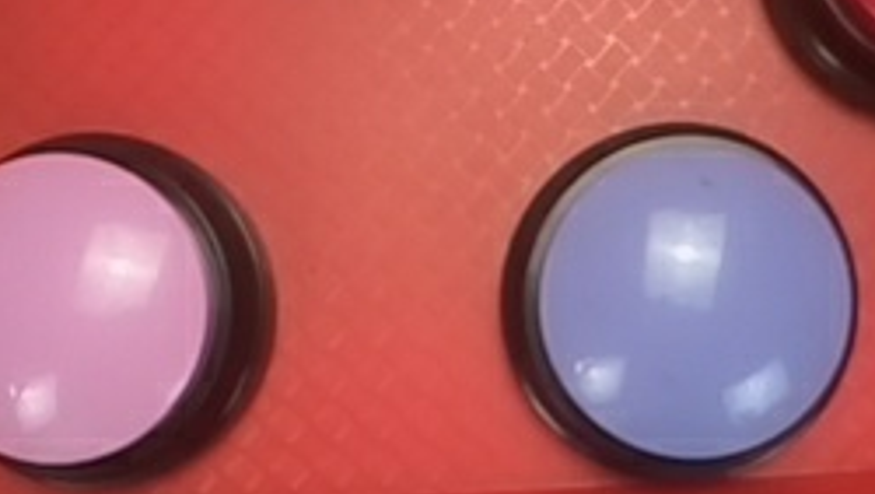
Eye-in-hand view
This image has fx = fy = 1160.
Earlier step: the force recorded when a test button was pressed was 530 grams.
I'm about to grab the purple-blue button at 684,289. How wide is it? Roughly is fine. Use a full sentence.
The span of the purple-blue button at 684,289 from edge to edge is 0.08 m.

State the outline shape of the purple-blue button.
Round, like a circle

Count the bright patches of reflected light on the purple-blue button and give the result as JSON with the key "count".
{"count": 3}

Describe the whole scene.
A pink button on the left and a purple-blue button on the right sit in dark rims on a red surface. Part of another dark rim with some red inside shows in the top right corner. The red surface has a faint woven-looking pattern, and light glints off the glossy buttons.

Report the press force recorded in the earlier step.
The recorded press force was 530 grams.

